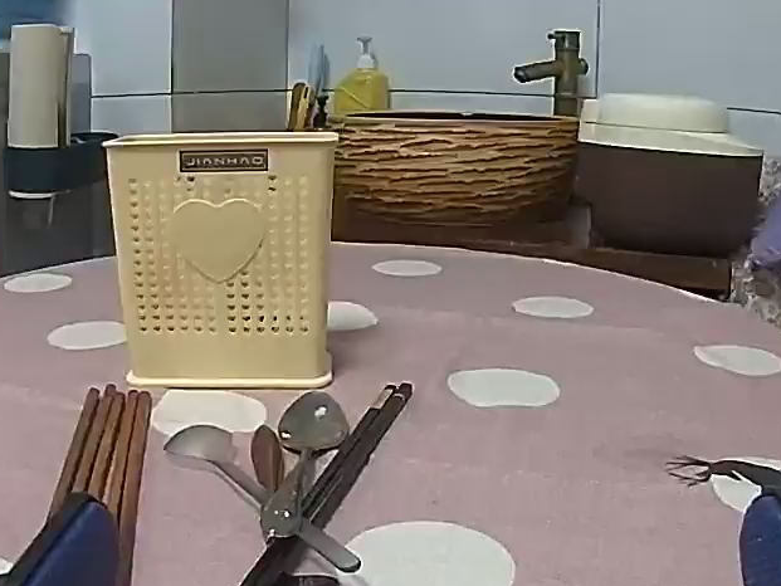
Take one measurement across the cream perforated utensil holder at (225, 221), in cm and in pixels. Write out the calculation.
Physical size: about 13.0 cm
Opposite edges: (117, 260), (327, 260)
Size in pixels = 327 - 117 = 210 px
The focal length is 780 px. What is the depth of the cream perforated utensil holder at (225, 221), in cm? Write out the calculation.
Depth = focal length * physical size / size in pixels = 780 * 13.0 / 210 = 48.3 cm
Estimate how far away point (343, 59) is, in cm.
143.0
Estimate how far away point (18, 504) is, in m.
0.317
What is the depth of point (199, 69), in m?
1.159
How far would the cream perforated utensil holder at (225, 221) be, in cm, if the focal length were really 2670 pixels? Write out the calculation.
Depth = focal length * physical size / size in pixels = 2670 * 13.0 / 210 = 165.3 cm
